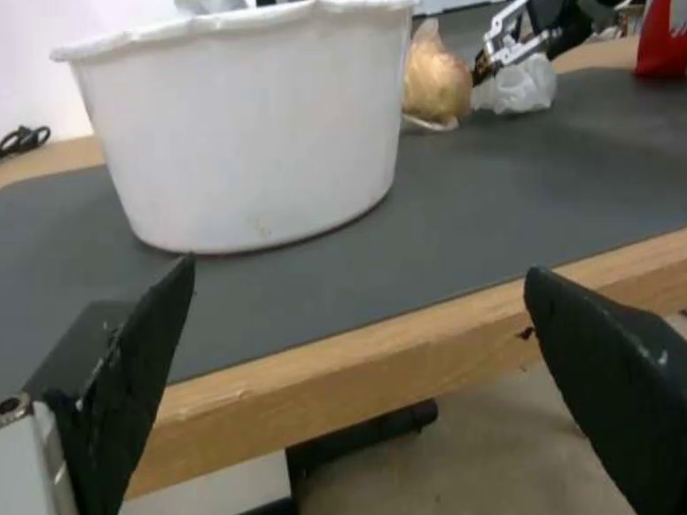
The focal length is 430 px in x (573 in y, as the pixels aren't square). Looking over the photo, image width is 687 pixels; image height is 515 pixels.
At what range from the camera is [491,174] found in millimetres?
310

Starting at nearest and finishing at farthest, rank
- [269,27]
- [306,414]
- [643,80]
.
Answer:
[306,414] < [269,27] < [643,80]

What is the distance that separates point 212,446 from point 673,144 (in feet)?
1.157

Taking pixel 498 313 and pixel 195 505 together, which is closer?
pixel 498 313

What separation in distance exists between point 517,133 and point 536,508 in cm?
86.8

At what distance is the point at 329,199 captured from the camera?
0.793ft

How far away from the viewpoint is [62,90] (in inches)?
26.92

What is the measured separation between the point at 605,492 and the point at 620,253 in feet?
3.452

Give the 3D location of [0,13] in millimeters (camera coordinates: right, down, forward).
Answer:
(-521, -278, 636)

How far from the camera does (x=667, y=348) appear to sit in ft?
0.282

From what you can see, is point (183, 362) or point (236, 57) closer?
point (183, 362)

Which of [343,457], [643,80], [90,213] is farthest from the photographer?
[343,457]

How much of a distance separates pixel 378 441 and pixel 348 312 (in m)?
1.093

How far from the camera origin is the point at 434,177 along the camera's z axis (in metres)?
0.316

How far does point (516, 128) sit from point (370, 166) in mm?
219

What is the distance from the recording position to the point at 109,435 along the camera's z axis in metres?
0.081

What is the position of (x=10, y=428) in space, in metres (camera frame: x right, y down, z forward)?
(-0.054, 0.021, 0.066)

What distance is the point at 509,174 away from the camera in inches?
12.08

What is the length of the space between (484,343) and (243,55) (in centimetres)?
14.1

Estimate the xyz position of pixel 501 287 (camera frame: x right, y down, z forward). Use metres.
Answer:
(0.069, 0.010, 0.191)

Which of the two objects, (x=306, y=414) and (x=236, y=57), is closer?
(x=306, y=414)

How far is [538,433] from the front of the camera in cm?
119.2

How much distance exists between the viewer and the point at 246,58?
0.196m
